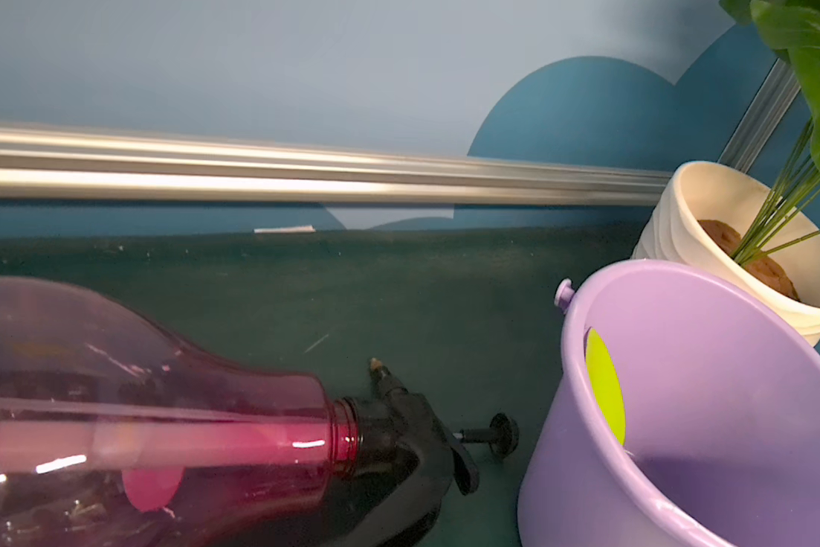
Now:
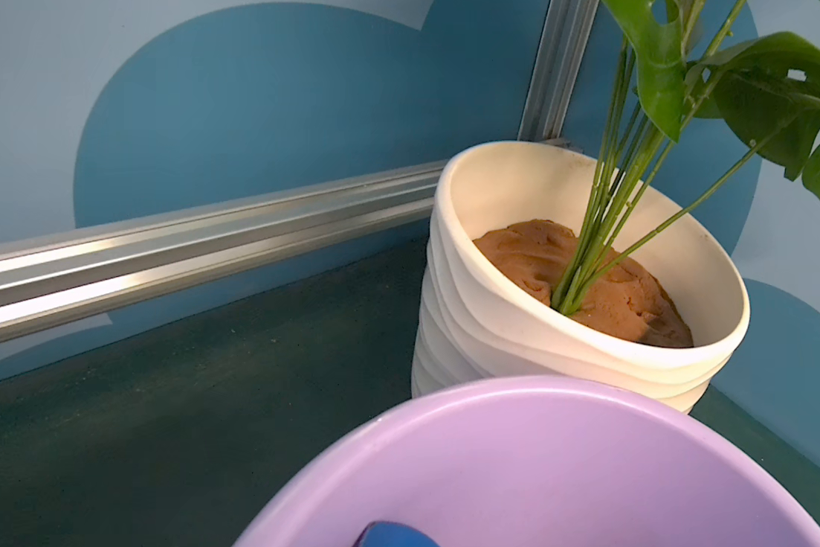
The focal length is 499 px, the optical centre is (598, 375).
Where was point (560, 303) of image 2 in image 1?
hidden
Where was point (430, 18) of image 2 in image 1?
[682, 78]
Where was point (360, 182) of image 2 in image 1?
[606, 171]
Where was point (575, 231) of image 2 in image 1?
[742, 232]
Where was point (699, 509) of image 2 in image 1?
[785, 385]
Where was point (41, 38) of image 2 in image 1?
[503, 59]
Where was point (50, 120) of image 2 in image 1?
[487, 99]
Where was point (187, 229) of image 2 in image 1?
[517, 172]
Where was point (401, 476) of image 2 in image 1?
[644, 295]
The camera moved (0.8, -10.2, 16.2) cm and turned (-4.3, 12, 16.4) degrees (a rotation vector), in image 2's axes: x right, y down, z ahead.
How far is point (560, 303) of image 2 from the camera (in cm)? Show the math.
In image 1: hidden, so can't triangulate
Depth ≈ 32.5 cm
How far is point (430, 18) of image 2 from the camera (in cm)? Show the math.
In image 1: (682, 78)
Lens distortion: small, but non-square pixels can throw off triangulation
Depth ≈ 37.1 cm
